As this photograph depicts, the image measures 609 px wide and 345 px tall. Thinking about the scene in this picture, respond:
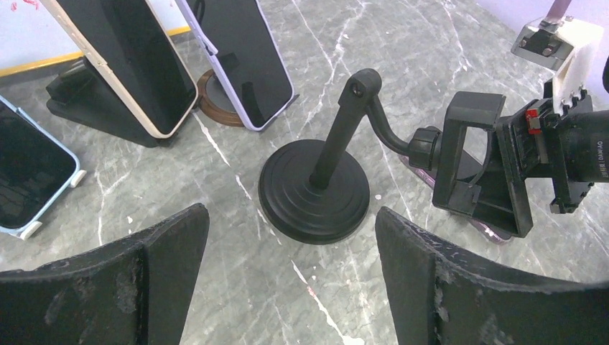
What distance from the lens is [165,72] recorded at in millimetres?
280

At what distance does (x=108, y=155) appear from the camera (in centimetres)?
29.5

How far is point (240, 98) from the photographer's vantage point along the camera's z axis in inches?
11.73

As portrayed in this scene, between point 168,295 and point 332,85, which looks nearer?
point 168,295

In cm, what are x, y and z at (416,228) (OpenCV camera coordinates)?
(4.0, 1.9, 10.9)

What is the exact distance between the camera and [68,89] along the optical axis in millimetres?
293

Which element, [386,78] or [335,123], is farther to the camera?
[386,78]

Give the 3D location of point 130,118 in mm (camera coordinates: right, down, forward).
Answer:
(-171, -55, 304)

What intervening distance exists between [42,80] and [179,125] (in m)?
0.164

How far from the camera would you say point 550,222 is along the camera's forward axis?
35.8cm

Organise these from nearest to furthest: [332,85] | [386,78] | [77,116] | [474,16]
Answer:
[77,116]
[332,85]
[386,78]
[474,16]

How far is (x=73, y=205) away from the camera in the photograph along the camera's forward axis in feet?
0.869

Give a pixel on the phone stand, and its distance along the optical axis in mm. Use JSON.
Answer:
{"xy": [317, 190], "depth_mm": 302}

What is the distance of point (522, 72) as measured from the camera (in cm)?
51.0

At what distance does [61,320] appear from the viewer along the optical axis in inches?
2.34

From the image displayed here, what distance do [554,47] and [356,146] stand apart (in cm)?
19.2

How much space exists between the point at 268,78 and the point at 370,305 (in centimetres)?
23.9

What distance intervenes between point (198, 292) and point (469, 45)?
550mm
